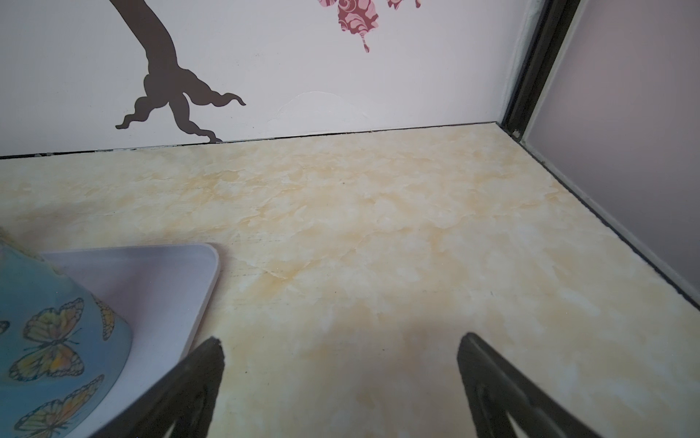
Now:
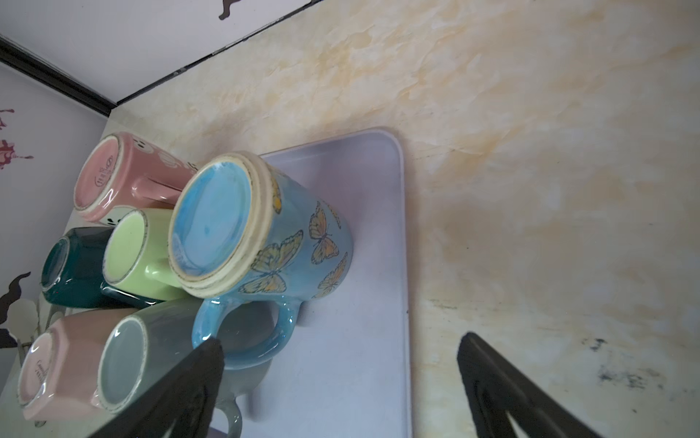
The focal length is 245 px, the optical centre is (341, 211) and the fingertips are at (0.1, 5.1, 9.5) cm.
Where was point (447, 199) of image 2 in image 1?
[245, 317]
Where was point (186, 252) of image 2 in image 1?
out of view
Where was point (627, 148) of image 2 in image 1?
[376, 286]
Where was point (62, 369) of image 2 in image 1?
out of view
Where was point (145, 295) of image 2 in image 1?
out of view
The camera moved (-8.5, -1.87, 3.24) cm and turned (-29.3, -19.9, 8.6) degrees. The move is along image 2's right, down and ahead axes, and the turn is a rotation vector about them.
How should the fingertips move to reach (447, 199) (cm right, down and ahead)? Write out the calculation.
In image 1: (245, 317)
Lens distortion: small
Corrected for the turn = (245, 317) rotated by (29.3, 19.9, -8.6) degrees = (345, 188)
Shift in x = 345 - 447 = -102 px
Pixels from centre = 345 - 341 = 4 px
Depth = (focal length × move right - pixels from centre × move ahead) / shift = (245 × (-8.5) - 4 × 3.24) / (-102) = (-2082.5 - 12.96) / (-102) = -2095.46 / (-102) = 20.5 cm
Right of the camera = (x - centre x) × depth / focal length = (447 - 341) × 20.5 / 245 = 8.9 cm
Down from the camera = (y - centre y) × depth / focal length = (199 - 211) × 20.5 / 245 = -1.0 cm
Offset = (right, down, depth) - fingertips = (8.9, -1.0, 20.5) - (0.1, 5.1, 9.5) = (8.8, -6.1, 11.0) cm
Between the fingers? no
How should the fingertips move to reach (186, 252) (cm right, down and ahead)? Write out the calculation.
In image 1: out of view, so can't triangulate
Depth ≈ 14.4 cm
Right of the camera = (x - centre x) × depth / focal length = (186 - 341) × 14.4 / 245 = -9.1 cm
Down from the camera = (y - centre y) × depth / focal length = (252 - 211) × 14.4 / 245 = 2.4 cm
Offset = (right, down, depth) - fingertips = (-9.1, 2.4, 14.4) - (0.1, 5.1, 9.5) = (-9.2, -2.7, 4.9) cm
Between the fingers? no
